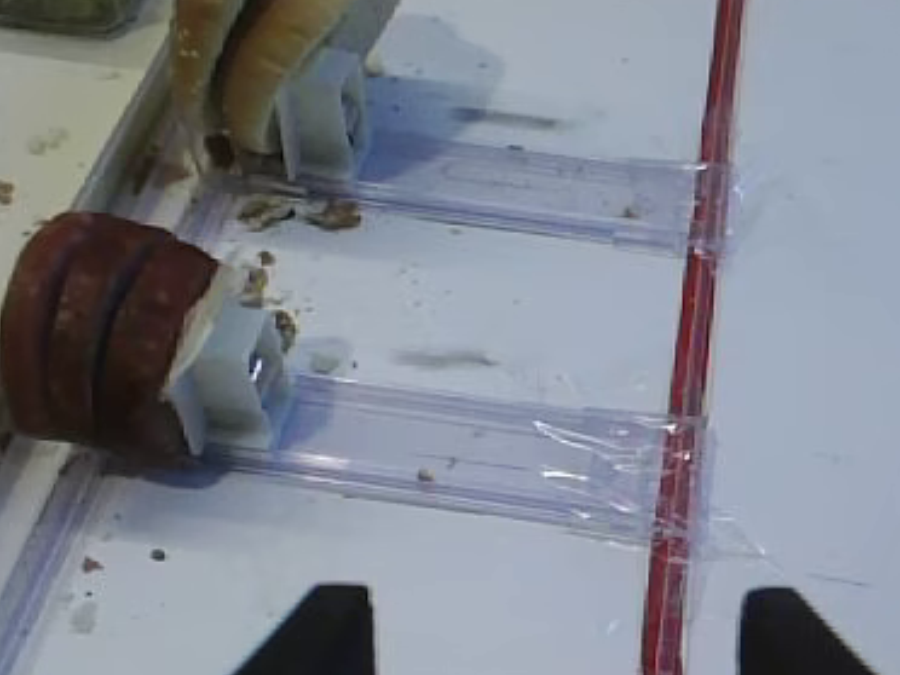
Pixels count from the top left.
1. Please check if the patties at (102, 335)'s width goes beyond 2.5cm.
yes
